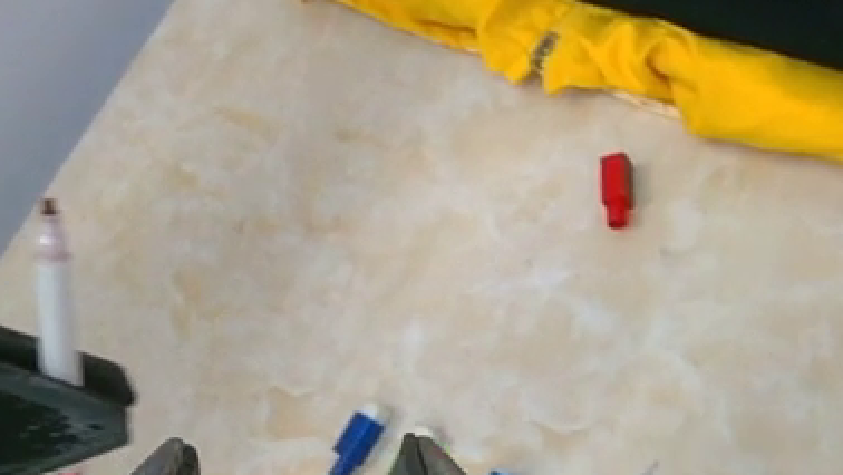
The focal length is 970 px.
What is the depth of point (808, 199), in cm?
39.1
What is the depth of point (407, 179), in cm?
52.0
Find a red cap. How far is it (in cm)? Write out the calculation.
Position in the image: (618, 170)
Edges: (616, 152), (616, 228)
Apparent size = 228 - 152 = 76 px
Actual size ~ 3.5 cm
Distance = focal length * actual size / apparent size = 970 * 3.5 / 76 = 44.7 cm
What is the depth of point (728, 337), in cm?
38.7
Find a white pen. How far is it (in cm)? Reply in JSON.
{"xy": [59, 360], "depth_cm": 24.9}
